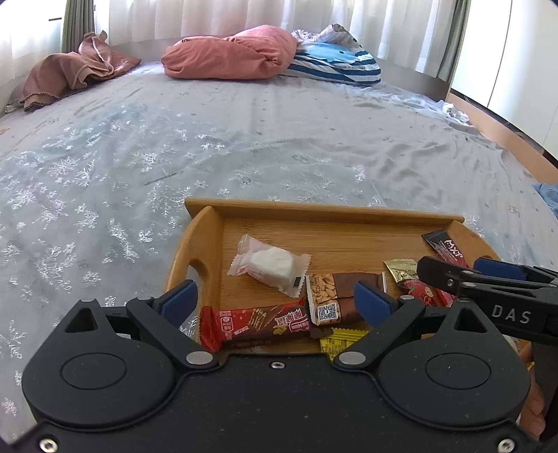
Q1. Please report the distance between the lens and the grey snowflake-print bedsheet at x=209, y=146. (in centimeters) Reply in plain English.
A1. The grey snowflake-print bedsheet at x=209, y=146 sits 38.4cm from the camera.

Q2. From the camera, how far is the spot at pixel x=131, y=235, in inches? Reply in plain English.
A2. The spot at pixel x=131, y=235 sits 9.0in from the camera.

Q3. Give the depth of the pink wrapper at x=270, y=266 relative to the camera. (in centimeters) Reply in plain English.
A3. The pink wrapper at x=270, y=266 lies at roughly 21.0cm from the camera.

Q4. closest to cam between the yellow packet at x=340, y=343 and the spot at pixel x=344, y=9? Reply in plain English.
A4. Of the yellow packet at x=340, y=343 and the spot at pixel x=344, y=9, the lower depth value goes to the yellow packet at x=340, y=343.

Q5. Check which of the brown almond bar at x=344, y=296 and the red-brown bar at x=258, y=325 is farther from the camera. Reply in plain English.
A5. From the camera's viewpoint, the farther of the brown almond bar at x=344, y=296 and the red-brown bar at x=258, y=325 is the brown almond bar.

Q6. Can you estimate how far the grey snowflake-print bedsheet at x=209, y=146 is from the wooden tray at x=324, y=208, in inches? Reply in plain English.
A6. The straight-line distance between the wooden tray at x=324, y=208 and the grey snowflake-print bedsheet at x=209, y=146 is 8.4in.

